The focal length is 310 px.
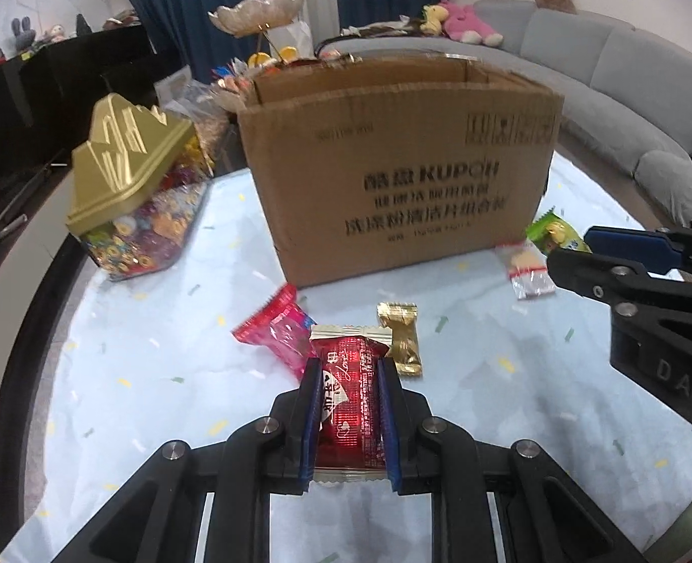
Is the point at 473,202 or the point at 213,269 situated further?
the point at 213,269

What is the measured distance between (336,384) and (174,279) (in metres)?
0.251

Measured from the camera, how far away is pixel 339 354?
0.374 feet

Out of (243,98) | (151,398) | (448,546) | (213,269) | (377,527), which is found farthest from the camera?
(213,269)

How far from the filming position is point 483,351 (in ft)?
0.659

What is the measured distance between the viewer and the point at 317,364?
0.366ft

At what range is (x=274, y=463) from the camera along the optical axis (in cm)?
6.5

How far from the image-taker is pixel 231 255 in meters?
0.295

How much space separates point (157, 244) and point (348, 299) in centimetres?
21.2

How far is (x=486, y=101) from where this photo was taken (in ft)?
0.516

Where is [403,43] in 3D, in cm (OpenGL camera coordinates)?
(34.7, 147.3, -147.8)

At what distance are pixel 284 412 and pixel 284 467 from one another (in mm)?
21

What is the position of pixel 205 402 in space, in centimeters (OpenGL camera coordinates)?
(-10.2, -8.6, -19.5)

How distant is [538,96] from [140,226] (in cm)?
36.2

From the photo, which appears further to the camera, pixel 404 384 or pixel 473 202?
pixel 473 202

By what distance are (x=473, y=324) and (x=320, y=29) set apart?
269.8 centimetres

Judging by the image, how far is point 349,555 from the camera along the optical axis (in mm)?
122

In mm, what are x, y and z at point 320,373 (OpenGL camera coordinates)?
(-9, -32, -106)

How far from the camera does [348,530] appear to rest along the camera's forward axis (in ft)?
0.438

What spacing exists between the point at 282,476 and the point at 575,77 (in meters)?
1.988

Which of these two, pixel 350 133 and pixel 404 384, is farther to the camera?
pixel 404 384

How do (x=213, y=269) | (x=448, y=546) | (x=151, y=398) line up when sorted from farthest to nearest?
(x=213, y=269)
(x=151, y=398)
(x=448, y=546)

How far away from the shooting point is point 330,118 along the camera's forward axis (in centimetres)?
15.5
